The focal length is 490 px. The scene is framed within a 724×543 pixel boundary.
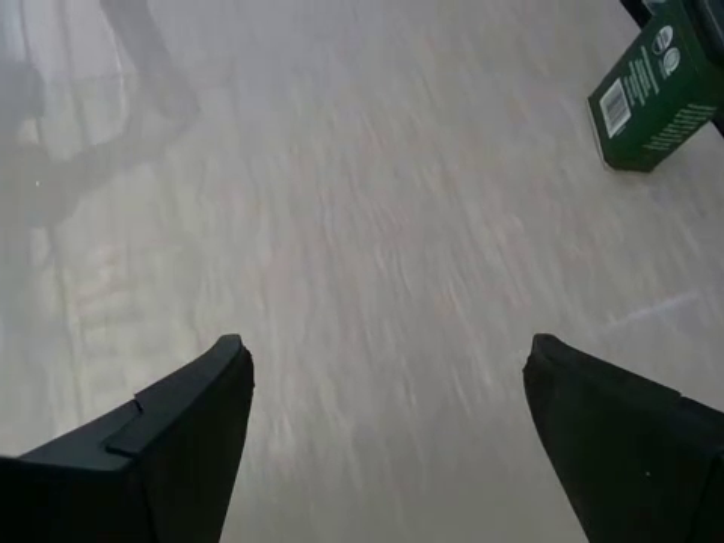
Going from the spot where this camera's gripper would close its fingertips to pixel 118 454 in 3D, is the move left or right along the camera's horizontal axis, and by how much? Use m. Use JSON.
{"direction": "left", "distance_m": 0.035}

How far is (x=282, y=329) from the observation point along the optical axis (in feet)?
0.69

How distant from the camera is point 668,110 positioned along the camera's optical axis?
9.84 inches

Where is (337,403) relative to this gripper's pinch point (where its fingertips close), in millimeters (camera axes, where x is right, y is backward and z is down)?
(-16, -93, 35)

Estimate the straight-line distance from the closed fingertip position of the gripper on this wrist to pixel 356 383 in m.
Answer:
0.10

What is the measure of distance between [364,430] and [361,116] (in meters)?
0.17

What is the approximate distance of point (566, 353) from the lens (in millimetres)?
94

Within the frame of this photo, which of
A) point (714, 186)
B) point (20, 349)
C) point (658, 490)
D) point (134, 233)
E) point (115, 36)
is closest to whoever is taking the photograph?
point (658, 490)

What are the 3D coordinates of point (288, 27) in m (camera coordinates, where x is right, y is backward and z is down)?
(-0.044, -0.292, -0.146)

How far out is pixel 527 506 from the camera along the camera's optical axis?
0.657 ft

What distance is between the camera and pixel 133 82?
25.3 cm

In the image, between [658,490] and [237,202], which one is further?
[237,202]

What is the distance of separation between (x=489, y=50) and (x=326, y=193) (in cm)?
15.9

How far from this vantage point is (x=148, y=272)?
0.21 metres

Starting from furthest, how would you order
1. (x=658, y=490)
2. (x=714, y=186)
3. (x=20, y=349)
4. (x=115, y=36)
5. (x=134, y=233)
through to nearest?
(x=714, y=186), (x=115, y=36), (x=134, y=233), (x=20, y=349), (x=658, y=490)

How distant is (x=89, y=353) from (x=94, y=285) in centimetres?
3.0

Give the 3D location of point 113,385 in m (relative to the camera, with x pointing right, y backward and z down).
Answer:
(-0.099, -0.189, 0.045)

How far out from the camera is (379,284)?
0.23 metres

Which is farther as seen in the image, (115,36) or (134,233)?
(115,36)

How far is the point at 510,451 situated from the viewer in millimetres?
208

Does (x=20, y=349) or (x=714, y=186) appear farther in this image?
(x=714, y=186)

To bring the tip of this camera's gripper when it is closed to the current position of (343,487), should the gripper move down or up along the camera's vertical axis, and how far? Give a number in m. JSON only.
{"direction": "down", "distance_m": 0.065}

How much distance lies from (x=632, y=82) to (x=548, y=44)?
8.1 cm

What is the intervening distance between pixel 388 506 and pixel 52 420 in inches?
5.26

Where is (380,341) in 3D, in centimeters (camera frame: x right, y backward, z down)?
(0.8, -21.9, 3.1)

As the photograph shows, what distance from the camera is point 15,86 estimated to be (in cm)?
23.8

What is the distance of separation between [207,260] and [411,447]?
0.395ft
